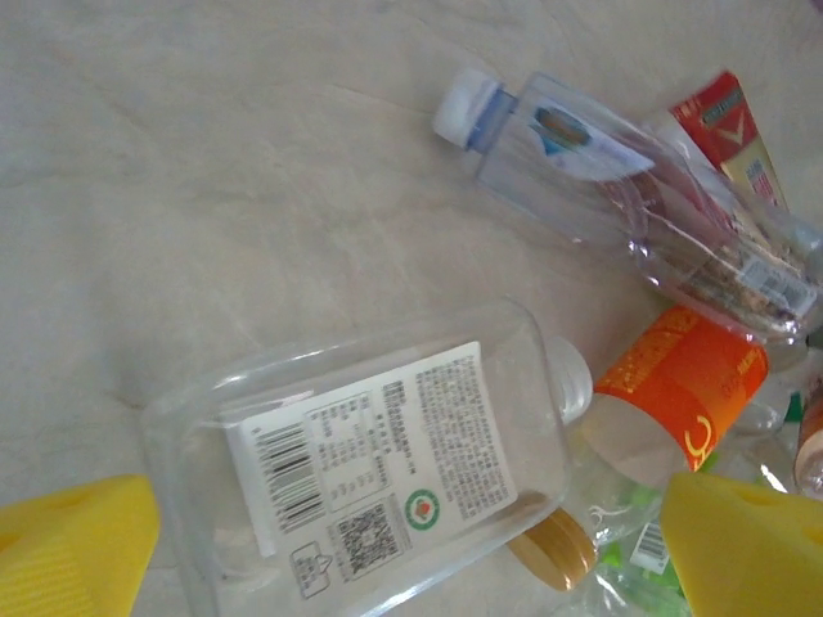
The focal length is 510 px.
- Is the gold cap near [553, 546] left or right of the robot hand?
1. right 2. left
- 1.
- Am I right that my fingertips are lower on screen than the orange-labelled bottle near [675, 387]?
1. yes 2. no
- 1.
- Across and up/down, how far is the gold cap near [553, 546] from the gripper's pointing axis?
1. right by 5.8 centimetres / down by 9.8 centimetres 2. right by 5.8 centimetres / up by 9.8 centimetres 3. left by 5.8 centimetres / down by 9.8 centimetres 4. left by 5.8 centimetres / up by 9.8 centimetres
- 1.
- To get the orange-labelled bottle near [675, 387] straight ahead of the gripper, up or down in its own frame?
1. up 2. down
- 2.
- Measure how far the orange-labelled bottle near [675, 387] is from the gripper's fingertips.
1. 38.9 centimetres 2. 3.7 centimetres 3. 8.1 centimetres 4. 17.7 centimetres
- 4.
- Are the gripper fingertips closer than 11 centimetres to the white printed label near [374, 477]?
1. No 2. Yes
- 2.
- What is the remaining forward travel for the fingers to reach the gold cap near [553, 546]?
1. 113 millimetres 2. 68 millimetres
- 2.
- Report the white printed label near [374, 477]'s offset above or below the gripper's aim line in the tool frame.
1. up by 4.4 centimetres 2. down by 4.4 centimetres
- 2.
